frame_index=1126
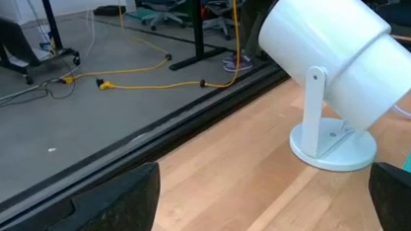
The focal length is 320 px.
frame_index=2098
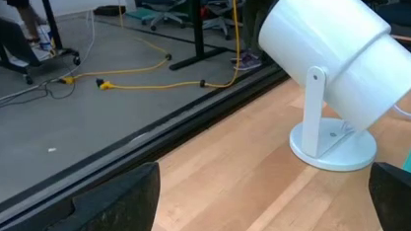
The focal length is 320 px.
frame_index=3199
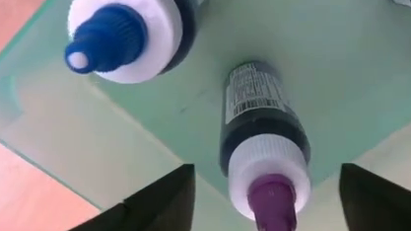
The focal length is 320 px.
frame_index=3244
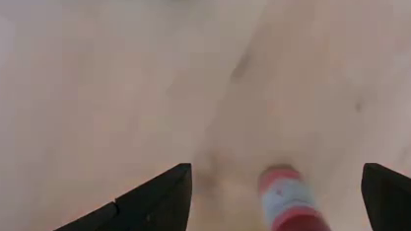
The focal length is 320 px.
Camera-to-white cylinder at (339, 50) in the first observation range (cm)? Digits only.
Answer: 28.7
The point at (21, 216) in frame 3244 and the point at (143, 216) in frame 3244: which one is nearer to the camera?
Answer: point at (143, 216) in frame 3244
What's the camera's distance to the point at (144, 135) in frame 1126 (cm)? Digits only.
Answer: 41.4
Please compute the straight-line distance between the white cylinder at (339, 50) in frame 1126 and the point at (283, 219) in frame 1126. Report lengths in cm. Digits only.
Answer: 17.0
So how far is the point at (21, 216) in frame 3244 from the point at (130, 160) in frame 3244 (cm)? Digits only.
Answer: 9.7
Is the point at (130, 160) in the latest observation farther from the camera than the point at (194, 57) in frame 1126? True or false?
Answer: False
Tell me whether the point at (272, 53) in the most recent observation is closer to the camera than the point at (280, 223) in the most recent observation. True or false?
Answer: False
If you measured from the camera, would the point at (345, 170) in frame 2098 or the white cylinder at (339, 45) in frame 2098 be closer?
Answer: white cylinder at (339, 45) in frame 2098
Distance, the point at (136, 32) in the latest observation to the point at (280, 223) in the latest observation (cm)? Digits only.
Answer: 15.2
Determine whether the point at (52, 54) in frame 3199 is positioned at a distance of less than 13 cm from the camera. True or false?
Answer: False
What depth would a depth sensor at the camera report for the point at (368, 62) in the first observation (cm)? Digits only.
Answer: 28.3
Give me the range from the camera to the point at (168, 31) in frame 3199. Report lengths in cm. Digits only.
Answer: 8.3
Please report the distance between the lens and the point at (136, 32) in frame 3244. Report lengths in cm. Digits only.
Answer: 21.9
